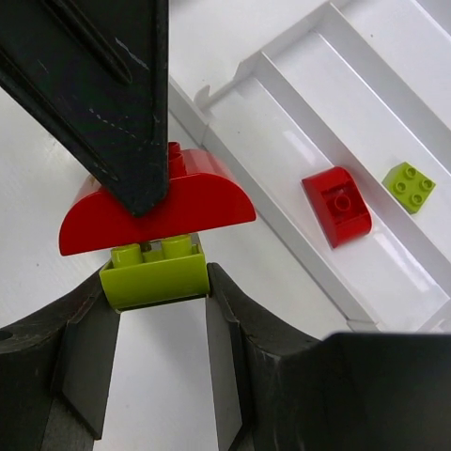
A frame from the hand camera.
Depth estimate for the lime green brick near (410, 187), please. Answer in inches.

roughly 12 in

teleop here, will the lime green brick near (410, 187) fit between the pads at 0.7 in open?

no

